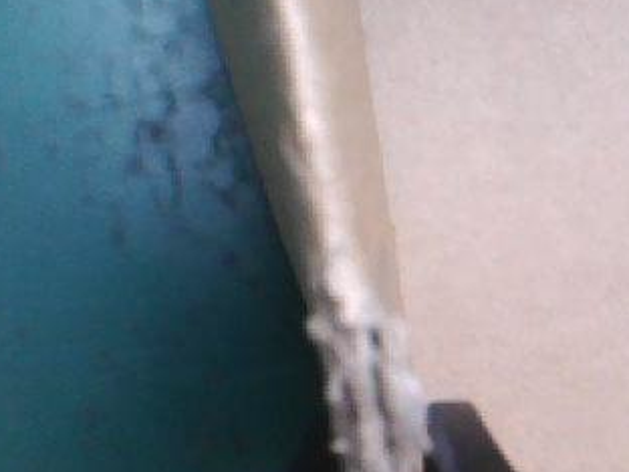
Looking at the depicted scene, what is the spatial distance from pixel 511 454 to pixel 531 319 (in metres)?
0.026

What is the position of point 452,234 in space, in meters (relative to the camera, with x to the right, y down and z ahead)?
(0.027, 0.000, 0.192)

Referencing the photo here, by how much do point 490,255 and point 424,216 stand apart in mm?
15

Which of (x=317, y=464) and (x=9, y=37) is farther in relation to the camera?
(x=9, y=37)

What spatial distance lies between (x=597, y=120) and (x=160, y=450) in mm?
107

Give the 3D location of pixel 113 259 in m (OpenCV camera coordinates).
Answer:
(-0.038, 0.004, 0.195)

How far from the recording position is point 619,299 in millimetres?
194

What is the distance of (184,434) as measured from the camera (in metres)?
0.195

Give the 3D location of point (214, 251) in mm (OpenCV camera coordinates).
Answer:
(-19, 3, 197)

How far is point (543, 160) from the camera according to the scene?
19.3cm

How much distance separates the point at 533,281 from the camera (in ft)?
0.633

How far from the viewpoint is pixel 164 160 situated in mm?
197

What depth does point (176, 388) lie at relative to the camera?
0.641ft

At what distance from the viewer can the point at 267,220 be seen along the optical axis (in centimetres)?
19.8

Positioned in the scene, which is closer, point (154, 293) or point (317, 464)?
point (317, 464)

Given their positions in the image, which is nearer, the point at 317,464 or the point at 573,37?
the point at 317,464

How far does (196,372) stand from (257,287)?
20 mm

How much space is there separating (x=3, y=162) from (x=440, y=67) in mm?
85

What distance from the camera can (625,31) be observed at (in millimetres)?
194

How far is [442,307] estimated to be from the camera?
0.192m
